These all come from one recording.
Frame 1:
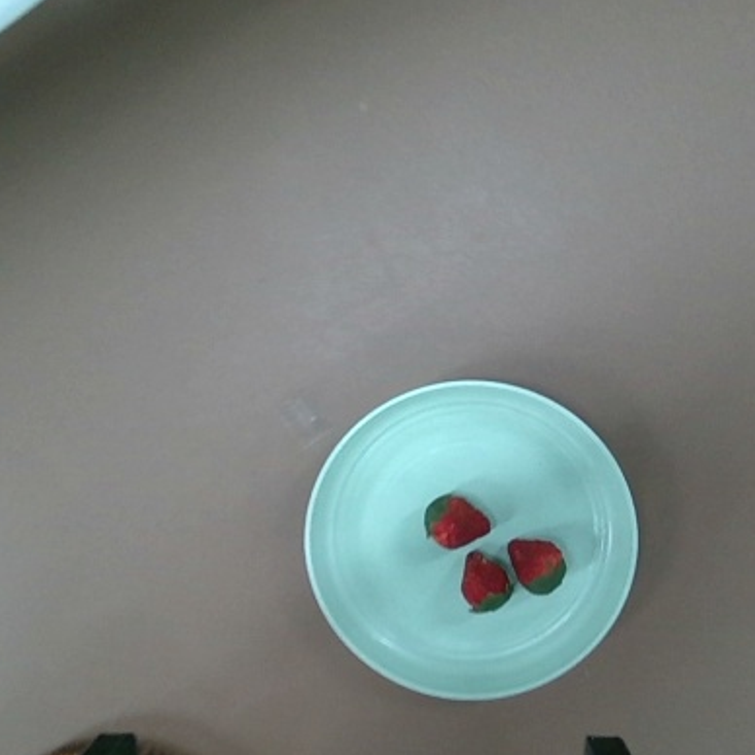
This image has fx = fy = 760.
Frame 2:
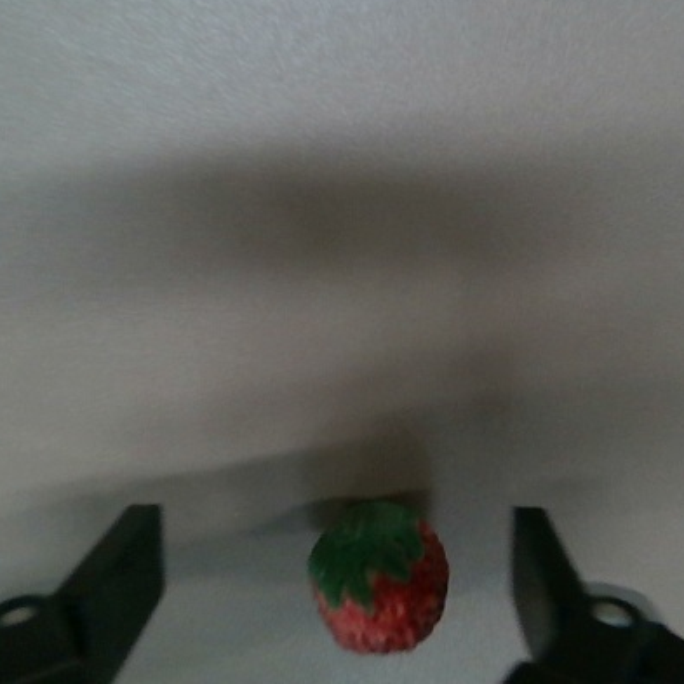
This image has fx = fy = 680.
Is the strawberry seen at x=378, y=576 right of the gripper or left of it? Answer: right
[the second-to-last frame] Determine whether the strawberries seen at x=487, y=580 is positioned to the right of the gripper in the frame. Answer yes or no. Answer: yes
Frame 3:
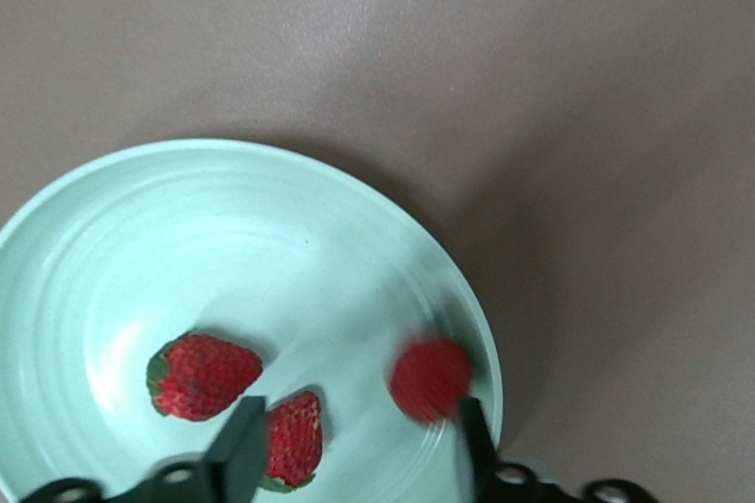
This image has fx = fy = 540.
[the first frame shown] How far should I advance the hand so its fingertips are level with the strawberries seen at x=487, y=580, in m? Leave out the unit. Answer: 0.275
